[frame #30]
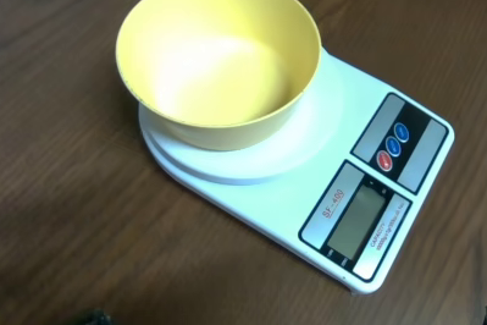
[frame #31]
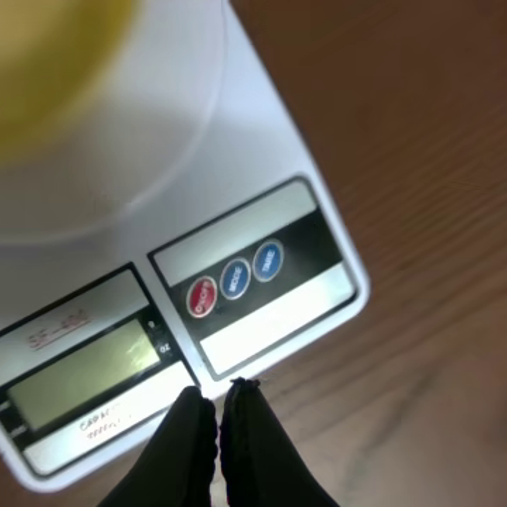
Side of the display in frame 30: right.
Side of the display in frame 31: left.
